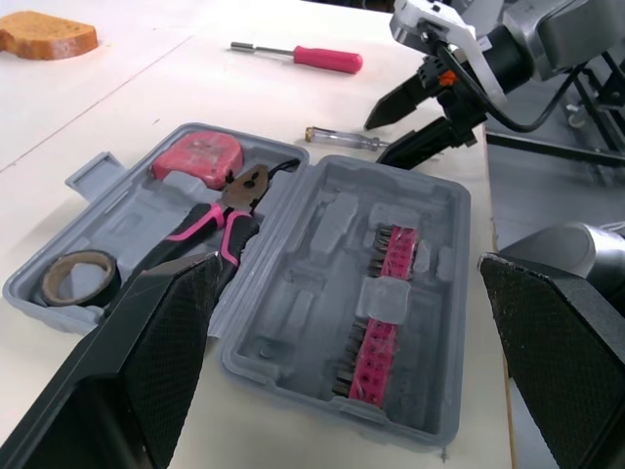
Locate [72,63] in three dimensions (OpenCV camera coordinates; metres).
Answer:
(-0.287, -0.205, 0.449)

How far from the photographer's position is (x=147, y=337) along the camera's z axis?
6.2 centimetres

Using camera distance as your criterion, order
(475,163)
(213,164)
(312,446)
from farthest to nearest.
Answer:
(475,163)
(213,164)
(312,446)

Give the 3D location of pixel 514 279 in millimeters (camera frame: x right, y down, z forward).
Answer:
(47, 10, 89)

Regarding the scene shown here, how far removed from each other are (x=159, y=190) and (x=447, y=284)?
0.211 meters

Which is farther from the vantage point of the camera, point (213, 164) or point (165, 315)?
point (213, 164)

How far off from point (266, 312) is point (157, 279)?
0.147m

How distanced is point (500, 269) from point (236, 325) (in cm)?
14.4

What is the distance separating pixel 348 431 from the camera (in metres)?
0.182

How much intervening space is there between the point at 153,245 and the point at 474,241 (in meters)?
0.224

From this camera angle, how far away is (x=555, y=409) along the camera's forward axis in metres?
0.071

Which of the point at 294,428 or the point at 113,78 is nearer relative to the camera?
the point at 294,428

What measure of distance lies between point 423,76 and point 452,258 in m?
0.152

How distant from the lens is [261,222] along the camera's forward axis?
0.882 feet

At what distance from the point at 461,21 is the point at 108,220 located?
0.936 ft

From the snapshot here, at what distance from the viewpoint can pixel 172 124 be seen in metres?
0.371

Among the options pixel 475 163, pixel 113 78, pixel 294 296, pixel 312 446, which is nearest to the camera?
pixel 312 446

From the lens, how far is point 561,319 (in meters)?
0.071

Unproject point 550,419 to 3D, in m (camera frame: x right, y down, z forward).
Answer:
(0.045, 0.035, 0.072)

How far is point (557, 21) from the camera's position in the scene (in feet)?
0.860

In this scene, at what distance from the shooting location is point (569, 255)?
14.58 inches

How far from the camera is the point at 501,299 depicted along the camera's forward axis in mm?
93

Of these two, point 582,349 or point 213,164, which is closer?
point 582,349
